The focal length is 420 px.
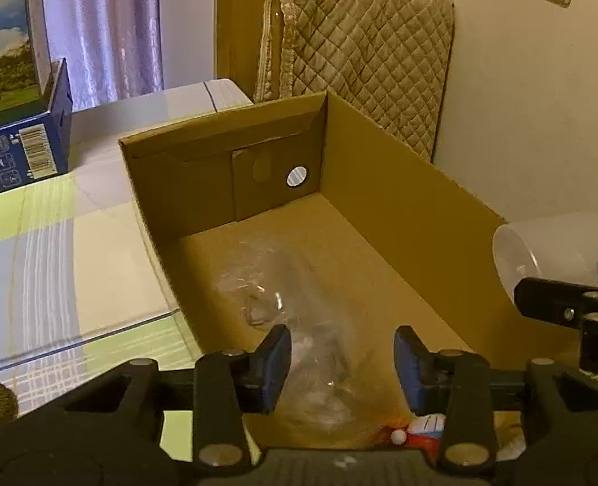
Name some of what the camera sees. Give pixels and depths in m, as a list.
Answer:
- cardboard box (412, 196): 0.344 m

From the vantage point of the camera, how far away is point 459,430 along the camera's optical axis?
0.065 meters

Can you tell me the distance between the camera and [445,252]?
13.01 inches

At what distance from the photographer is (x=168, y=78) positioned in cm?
126.7

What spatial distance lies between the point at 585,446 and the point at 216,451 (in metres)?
0.062

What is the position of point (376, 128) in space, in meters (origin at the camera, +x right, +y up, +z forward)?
(0.066, 0.100, 0.355)

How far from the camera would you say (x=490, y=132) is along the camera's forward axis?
0.786 meters

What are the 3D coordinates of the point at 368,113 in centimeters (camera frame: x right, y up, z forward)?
(13.8, 26.3, 81.6)

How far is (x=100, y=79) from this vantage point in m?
1.308

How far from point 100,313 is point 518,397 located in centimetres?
35.6

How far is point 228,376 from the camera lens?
9.1 centimetres

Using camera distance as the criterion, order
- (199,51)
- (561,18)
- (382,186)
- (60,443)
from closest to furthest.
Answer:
(60,443), (382,186), (561,18), (199,51)

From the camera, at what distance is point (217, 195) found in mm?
409

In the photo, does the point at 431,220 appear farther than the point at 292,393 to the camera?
Yes

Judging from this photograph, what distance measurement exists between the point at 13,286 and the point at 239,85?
0.530 m

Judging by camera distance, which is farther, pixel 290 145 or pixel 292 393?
pixel 290 145

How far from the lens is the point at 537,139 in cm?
68.5

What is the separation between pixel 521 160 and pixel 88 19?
1.365 meters
